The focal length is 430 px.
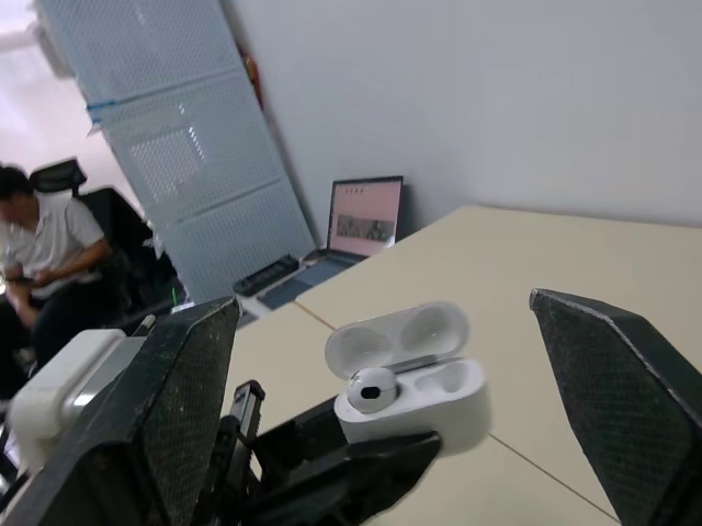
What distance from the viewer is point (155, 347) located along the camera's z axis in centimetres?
7.2

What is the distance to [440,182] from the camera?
2.980 ft

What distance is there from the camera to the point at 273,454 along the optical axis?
6.75 inches

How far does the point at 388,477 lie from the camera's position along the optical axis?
13.1cm

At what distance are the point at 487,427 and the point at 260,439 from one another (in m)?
0.097

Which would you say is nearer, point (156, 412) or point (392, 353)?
point (156, 412)

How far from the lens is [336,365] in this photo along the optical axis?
0.155 m

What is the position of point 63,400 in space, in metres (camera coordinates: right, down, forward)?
(-0.087, 0.041, 0.128)

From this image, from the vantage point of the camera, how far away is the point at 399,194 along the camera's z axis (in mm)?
966

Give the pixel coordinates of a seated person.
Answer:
(45,251)

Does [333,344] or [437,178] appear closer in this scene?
[333,344]

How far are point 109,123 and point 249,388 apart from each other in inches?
51.71

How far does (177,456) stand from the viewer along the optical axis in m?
0.068

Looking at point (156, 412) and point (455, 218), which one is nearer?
point (156, 412)

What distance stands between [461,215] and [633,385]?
2.624ft

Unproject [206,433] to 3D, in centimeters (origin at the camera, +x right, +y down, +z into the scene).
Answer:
(-2.7, 3.2, 8.0)

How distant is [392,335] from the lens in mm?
146
